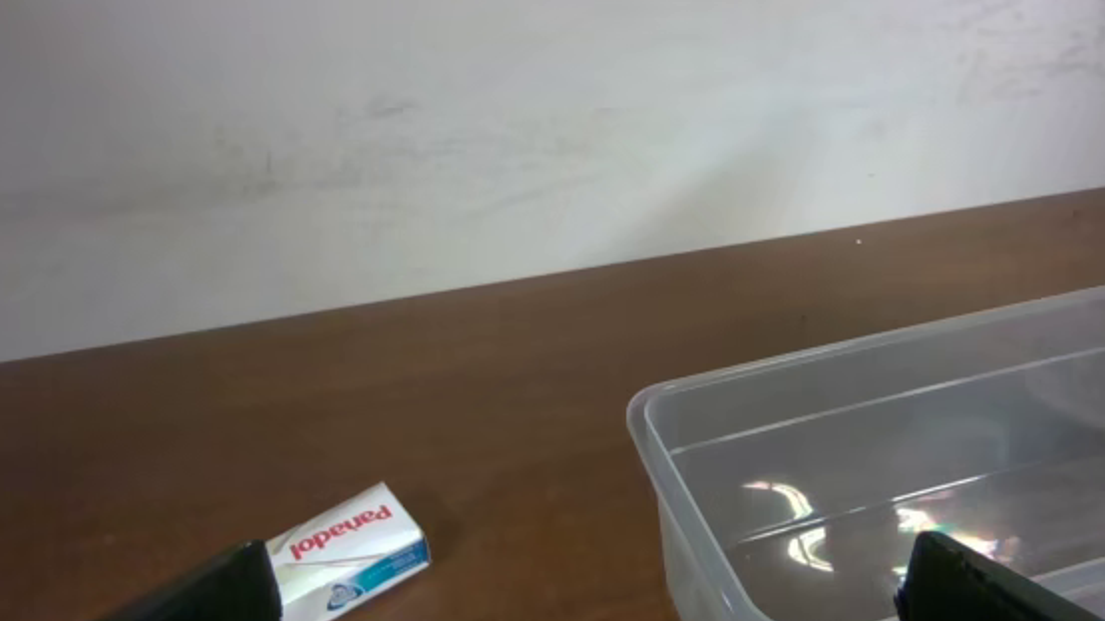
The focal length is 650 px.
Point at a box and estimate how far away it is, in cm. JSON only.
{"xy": [358, 550], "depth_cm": 29.9}
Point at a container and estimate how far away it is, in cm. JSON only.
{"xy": [946, 426], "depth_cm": 31.3}
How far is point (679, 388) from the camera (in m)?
0.26
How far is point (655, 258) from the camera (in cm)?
63.9
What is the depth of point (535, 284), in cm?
61.1
